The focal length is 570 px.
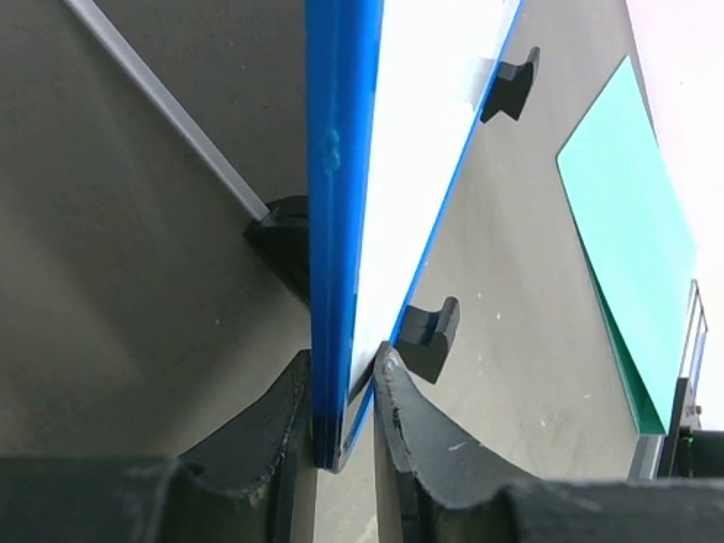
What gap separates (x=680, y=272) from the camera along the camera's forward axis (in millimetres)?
624

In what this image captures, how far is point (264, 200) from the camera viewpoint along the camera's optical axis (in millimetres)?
166

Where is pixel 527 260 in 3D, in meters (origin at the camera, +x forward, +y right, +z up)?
(0.317, 0.091, 0.006)

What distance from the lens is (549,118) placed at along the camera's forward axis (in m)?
0.375

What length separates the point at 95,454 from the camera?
117mm

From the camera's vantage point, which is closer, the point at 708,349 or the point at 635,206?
the point at 635,206

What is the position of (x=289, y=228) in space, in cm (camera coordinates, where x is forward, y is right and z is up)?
(15.5, -2.0, 1.2)

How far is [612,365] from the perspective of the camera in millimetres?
420

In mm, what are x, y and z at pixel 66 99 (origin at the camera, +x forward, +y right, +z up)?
(122, -64, 37)

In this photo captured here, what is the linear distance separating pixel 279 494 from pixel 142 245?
3.47 inches

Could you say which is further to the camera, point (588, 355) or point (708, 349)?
point (708, 349)

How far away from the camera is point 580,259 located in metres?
0.390

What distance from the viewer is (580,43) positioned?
46.0cm

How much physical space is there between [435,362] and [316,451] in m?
0.069

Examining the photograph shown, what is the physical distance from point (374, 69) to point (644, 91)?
0.695 metres

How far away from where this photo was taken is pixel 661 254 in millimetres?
566

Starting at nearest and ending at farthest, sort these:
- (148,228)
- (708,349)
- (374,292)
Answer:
(374,292) < (148,228) < (708,349)

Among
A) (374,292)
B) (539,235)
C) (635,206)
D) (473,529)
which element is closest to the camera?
(473,529)

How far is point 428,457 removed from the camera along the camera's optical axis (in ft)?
0.264

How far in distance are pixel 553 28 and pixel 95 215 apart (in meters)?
0.378

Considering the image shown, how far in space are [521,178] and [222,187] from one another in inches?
8.49

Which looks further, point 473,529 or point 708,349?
point 708,349

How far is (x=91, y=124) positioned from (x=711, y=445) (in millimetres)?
547
